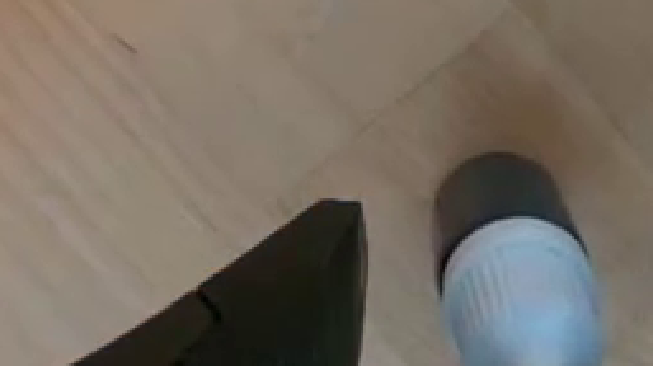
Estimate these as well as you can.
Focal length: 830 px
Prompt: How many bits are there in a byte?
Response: Eight bits.

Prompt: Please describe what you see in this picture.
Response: A black gripper part reaches in from the bottom over a light wood-look surface, with a blurry, pale blue, bottle-like object with a dark end on the right.

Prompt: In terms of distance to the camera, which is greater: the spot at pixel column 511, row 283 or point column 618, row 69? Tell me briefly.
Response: Point column 618, row 69 is the farther one.

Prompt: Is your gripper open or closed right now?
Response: I can't tell from this view.

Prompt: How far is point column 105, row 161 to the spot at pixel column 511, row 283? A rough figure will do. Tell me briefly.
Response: Approximately 6 cm.

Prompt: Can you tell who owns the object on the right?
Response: No, the photo can't show that.

